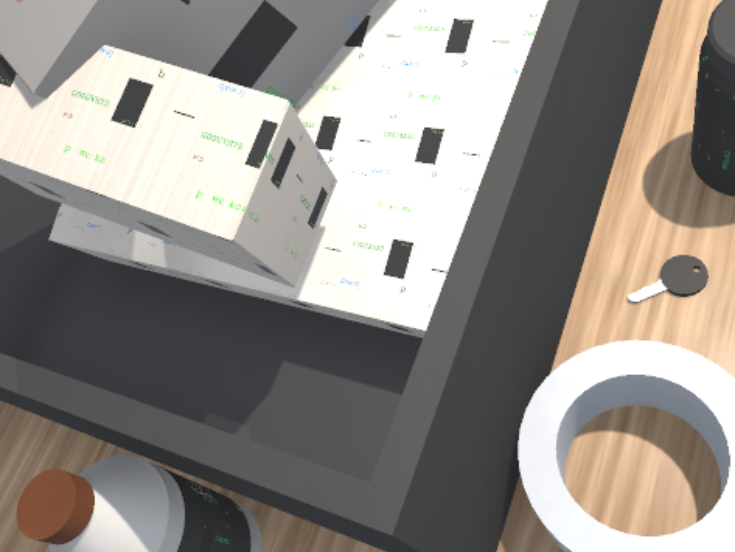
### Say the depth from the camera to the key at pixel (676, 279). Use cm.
42.7

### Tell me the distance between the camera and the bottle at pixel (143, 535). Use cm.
33.8

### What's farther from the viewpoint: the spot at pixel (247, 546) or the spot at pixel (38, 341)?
spot at pixel (38, 341)

